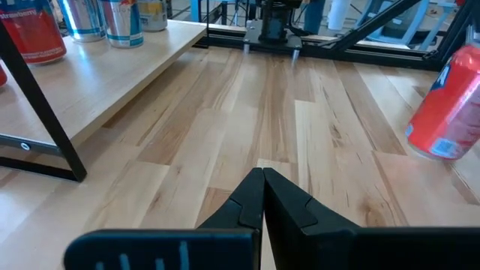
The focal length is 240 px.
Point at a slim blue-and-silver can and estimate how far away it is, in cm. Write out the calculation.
Location: (121, 11)
Endpoints: (106, 25), (139, 20)
Size in pixels = sqrt((139 - 106)**2 + (25 - 20)**2) = 33 px
Physical size ~ 4.9 cm
Distance from the camera = focal length * physical size / size in pixels = 240 * 4.9 / 33 = 35.6 cm
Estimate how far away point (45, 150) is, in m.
0.201
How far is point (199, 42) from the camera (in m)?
0.549
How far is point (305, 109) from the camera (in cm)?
36.1
